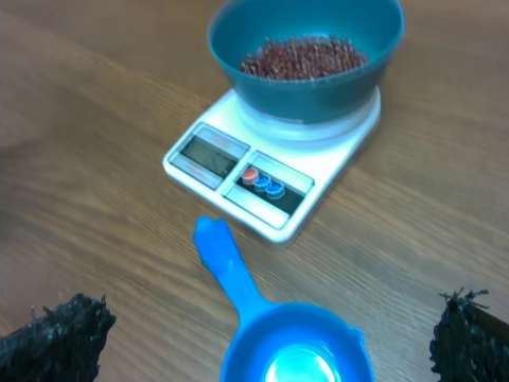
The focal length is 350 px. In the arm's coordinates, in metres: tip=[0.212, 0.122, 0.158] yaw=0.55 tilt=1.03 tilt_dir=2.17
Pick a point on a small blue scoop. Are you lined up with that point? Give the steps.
Small blue scoop: at (296, 345)
Going straight down, the gripper lands at: (297, 379)
Gap right in the image ~ 0.000 m
Gap up in the image ~ 0.019 m
Image right, in the arm's axes = (cos(yaw), sin(yaw)) = (cos(0.55), sin(0.55)) = (0.853, 0.523)
Image up, in the arm's axes = (-sin(yaw), cos(yaw)) = (-0.523, 0.853)
Move = gap right * image right + gap up * image up = 0.000 * (0.853, 0.523) + 0.019 * (-0.523, 0.853) = (-0.010, 0.016) m
New position = tip + move = (0.212, 0.122) + (-0.010, 0.016) = (0.202, 0.138) m
Length of the move = sqrt((-0.010)**2 + 0.016**2) = 0.019 m
Lined up (within 0.02 m)? 0.019 < 0.02, so yes
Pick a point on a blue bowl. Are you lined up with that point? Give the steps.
Blue bowl: at (311, 101)
Going straight down, the gripper lands at: (297, 379)
Gap right in the image ~ 0.019 m
Gap up in the image ~ 0.183 m
Image right, in the arm's axes = (cos(yaw), sin(yaw)) = (cos(0.55), sin(0.55)) = (0.853, 0.523)
Image up, in the arm's axes = (-sin(yaw), cos(yaw)) = (-0.523, 0.853)
Move = gap right * image right + gap up * image up = 0.019 * (0.853, 0.523) + 0.183 * (-0.523, 0.853) = (-0.080, 0.166) m
New position = tip + move = (0.212, 0.122) + (-0.080, 0.166) = (0.132, 0.288) m
Length of the move = sqrt((-0.080)**2 + 0.166**2) = 0.184 m
Lined up (within 0.02 m)? 0.184 >= 0.02, so no
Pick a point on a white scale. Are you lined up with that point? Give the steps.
White scale: at (261, 163)
Going straight down, the gripper lands at: (297, 379)
Gap right in the image ~ -0.028 m
Gap up in the image ~ 0.174 m
Image right, in the arm's axes = (cos(yaw), sin(yaw)) = (cos(0.55), sin(0.55)) = (0.853, 0.523)
Image up, in the arm's axes = (-sin(yaw), cos(yaw)) = (-0.523, 0.853)
Move = gap right * image right + gap up * image up = -0.028 * (0.853, 0.523) + 0.174 * (-0.523, 0.853) = (-0.115, 0.134) m
New position = tip + move = (0.212, 0.122) + (-0.115, 0.134) = (0.097, 0.256) m
Length of the move = sqrt((-0.115)**2 + 0.134**2) = 0.177 m
Lined up (within 0.02 m)? 0.177 >= 0.02, so no
